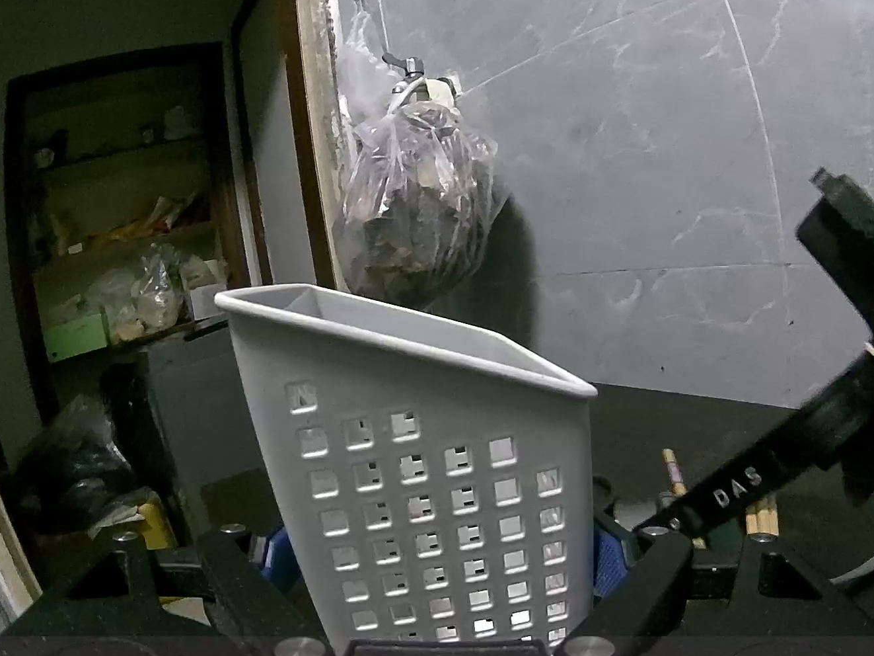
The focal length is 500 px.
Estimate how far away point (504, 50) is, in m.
0.576
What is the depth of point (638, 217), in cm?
51.3
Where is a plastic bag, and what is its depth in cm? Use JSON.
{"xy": [423, 202], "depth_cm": 53.7}
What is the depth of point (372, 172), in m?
0.538
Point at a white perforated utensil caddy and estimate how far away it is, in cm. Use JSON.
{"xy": [427, 450], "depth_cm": 10.8}
